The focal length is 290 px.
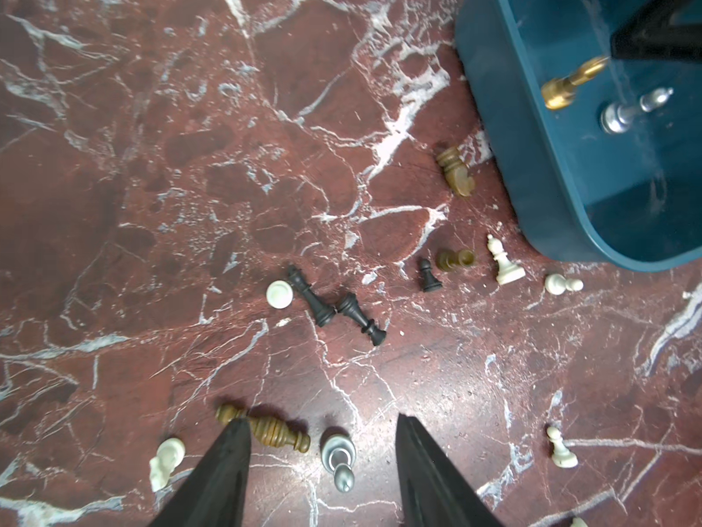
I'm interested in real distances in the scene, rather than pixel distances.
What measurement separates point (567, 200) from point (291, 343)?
202 millimetres

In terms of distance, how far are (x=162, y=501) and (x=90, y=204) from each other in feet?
0.673

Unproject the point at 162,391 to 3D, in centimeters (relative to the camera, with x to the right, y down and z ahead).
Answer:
(-13.6, 8.6, 20.0)

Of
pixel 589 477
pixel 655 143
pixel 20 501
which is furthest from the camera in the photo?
pixel 655 143

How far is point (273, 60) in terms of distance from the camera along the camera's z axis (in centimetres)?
23.0

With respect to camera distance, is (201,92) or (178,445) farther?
(201,92)

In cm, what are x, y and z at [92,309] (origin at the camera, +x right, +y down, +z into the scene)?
(-18.5, 3.1, 19.3)

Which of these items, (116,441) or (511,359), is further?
(511,359)

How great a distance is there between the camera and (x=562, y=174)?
7.60 inches

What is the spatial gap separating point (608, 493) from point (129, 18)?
0.519 metres

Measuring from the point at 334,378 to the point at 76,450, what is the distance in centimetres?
18.5

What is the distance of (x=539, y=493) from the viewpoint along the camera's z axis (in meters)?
0.251

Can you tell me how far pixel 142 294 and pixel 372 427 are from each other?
0.195 m

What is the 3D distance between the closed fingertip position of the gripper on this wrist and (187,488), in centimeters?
4.3

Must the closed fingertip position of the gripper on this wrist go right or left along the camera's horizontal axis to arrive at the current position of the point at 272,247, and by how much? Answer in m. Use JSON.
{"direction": "left", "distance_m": 0.052}

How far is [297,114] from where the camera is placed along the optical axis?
0.759 feet

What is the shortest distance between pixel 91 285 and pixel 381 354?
219mm

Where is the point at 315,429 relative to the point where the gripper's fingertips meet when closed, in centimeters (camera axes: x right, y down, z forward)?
(-1.8, 6.6, 12.4)

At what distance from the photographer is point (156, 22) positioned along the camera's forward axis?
21.4cm

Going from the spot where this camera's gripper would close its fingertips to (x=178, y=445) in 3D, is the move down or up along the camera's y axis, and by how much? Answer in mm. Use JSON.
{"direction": "down", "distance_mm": 70}

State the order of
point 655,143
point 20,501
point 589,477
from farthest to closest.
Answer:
point 655,143, point 589,477, point 20,501

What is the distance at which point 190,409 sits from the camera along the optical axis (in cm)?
20.3

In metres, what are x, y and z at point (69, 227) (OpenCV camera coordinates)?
(-0.204, -0.025, 0.193)

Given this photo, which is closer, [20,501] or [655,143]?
[20,501]

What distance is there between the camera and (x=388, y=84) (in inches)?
9.77

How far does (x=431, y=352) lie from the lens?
0.241m

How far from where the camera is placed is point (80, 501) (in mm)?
185
